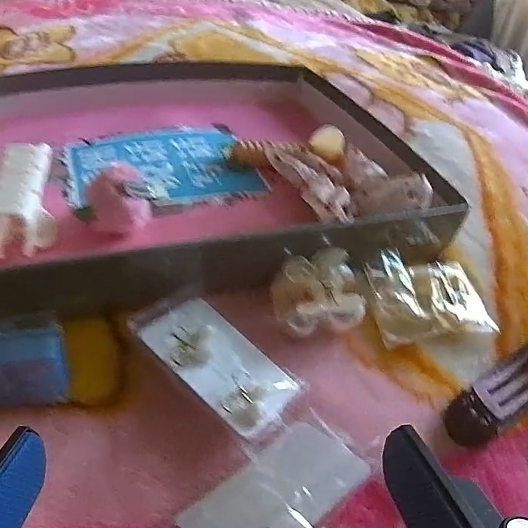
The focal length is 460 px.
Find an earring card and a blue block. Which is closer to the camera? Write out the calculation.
Earring card: pixel (219, 363), depth ≈ 19.0 cm
Blue block: pixel (12, 359), depth ≈ 15.9 cm
Comparison: 15.9 < 19.0
Answer: blue block
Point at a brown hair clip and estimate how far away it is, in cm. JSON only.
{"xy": [508, 385], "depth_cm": 21.1}
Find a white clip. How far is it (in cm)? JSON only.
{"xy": [12, 198], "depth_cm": 19.0}
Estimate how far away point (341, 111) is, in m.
0.347
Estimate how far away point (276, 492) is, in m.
0.159
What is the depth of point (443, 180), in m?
0.264
